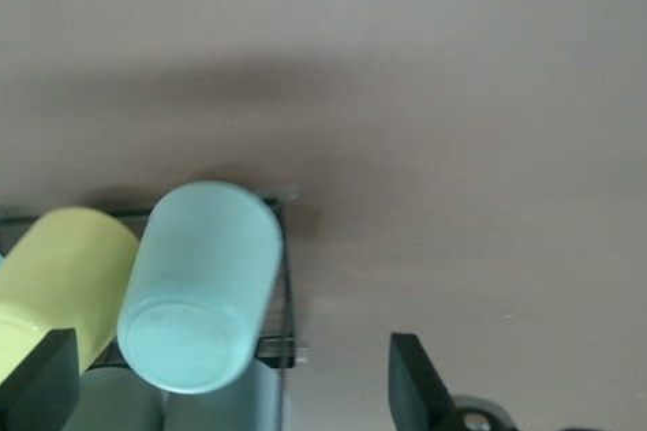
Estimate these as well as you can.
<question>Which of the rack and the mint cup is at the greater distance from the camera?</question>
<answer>the rack</answer>
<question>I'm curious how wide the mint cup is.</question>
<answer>6.2 cm</answer>
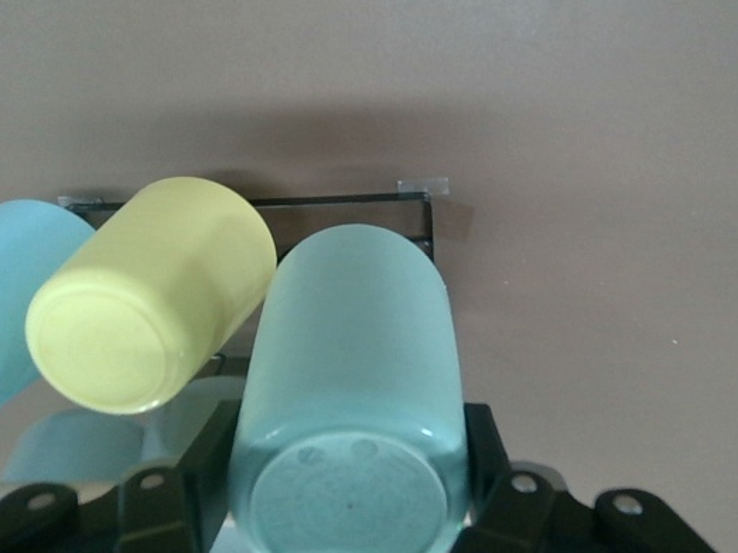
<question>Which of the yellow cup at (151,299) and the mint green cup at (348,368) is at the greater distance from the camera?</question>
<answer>the yellow cup</answer>
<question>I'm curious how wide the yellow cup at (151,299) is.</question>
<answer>6.0 cm</answer>
